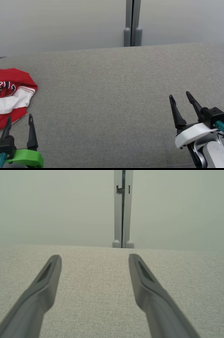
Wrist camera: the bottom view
From the camera, how far is the point at x=111, y=235, in inches? No need to be exact. Digits only.
34

What depth does the camera see the point at x=48, y=319 at, in inches? No need to be exact. Digits only.
11

Range to the point at x=79, y=302, in inches? No need to be exact. Digits only.
12

Measure how far the point at x=16, y=186 and the point at x=19, y=282 are from each other. Answer in inches. No need to be exact. Digits only.
26

Find the distance between the point at x=102, y=224 and the point at x=43, y=250. Answer in inches. No need to be exact. Digits only.
16

Could you estimate how far the point at x=16, y=186 is from the camera, in inches? No need to be exact. Digits only.
31

When you look at this photo, can you tell me which of the two, the point at x=102, y=224 or the point at x=19, y=282, is positioned farther away from the camera that took it?
point at x=102, y=224

What is the depth value of the point at x=43, y=250, in inches? No need to be exact. Digits only.
19

